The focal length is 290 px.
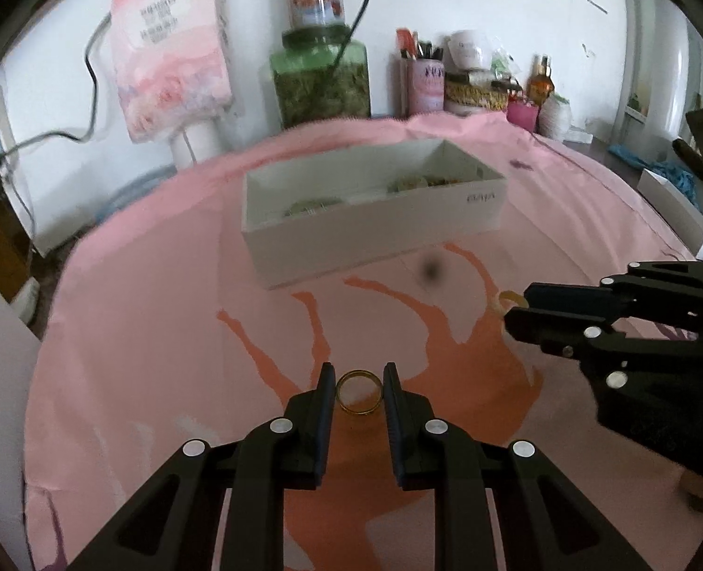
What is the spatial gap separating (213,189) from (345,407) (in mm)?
263

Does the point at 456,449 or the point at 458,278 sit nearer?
the point at 456,449

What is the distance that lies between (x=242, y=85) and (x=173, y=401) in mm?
393

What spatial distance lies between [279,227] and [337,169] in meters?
0.108

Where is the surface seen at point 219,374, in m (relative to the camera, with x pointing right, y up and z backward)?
(-0.073, -0.048, -0.141)

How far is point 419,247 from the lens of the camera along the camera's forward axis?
0.646 ft

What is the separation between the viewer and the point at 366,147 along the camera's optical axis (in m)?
0.228

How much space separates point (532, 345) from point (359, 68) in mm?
340

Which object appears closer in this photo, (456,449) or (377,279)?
(456,449)

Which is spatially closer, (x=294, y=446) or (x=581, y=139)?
(x=294, y=446)

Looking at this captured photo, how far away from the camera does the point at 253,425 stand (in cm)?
12.1

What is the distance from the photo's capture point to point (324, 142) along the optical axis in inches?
11.50

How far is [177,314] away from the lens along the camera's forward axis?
173mm

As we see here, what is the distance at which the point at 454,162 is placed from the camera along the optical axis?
9.15 inches

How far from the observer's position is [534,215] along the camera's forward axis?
8.73 inches

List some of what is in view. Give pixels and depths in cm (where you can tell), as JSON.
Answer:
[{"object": "gold ring", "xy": [359, 393]}, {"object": "pink cloth", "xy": [171, 355], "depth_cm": 15.0}, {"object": "white box lid", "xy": [672, 210]}, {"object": "white open box", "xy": [373, 215], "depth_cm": 16.7}]

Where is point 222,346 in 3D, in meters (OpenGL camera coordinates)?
(-0.076, -0.035, -0.154)

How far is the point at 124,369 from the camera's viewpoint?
14.4 centimetres
